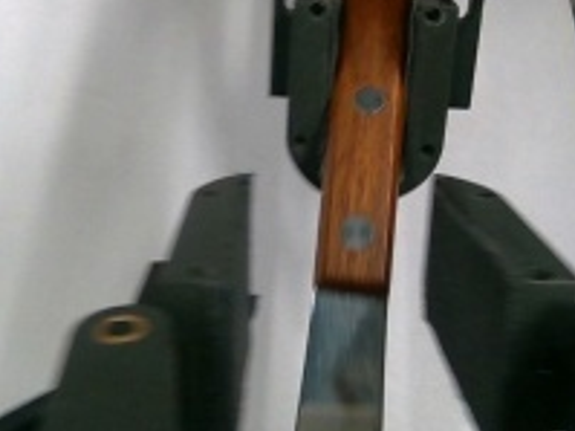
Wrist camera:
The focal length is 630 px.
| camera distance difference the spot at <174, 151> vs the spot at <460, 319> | 4 inches |
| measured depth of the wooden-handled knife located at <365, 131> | 4 inches |
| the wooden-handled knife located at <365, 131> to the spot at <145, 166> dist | 4 inches |
